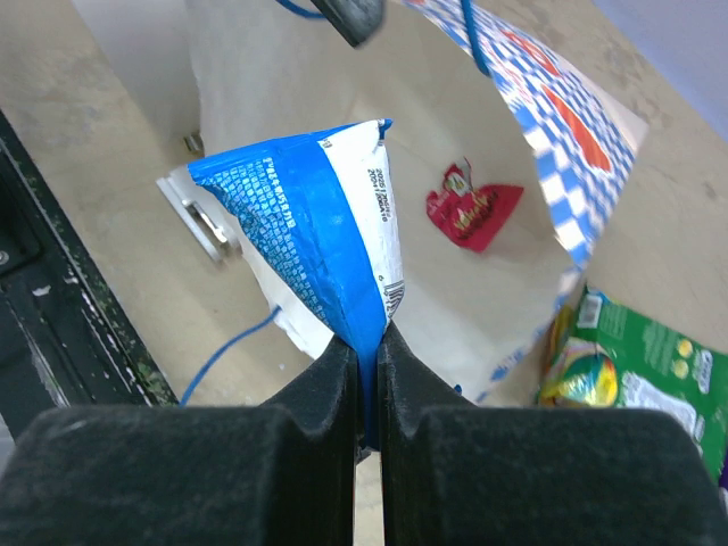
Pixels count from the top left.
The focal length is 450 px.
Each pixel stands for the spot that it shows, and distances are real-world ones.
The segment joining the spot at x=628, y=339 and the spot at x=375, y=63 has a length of 41.3 cm.
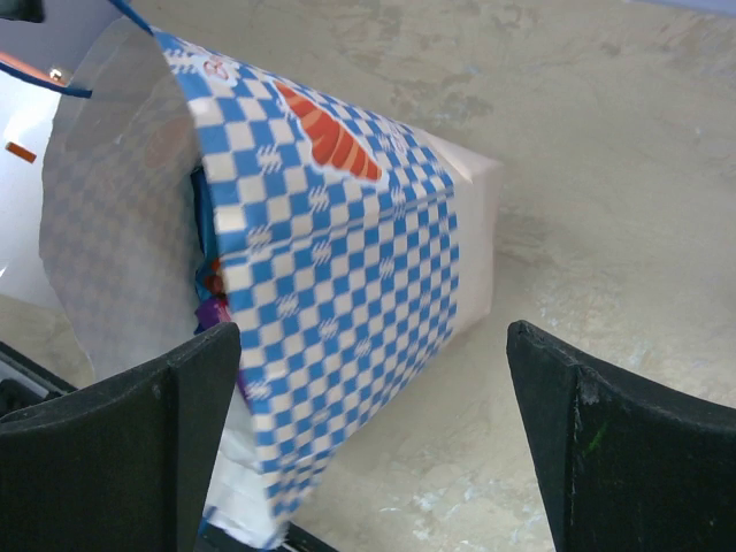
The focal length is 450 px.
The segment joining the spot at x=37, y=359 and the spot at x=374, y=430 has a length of 46.8 cm.
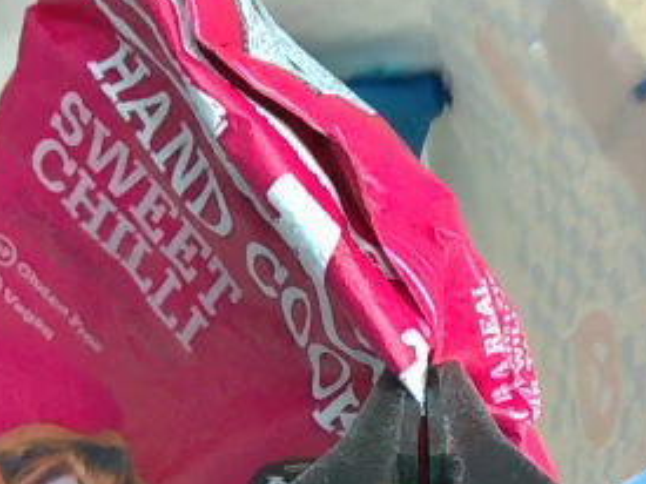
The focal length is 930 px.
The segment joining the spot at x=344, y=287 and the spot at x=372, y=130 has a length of 3.0 cm.
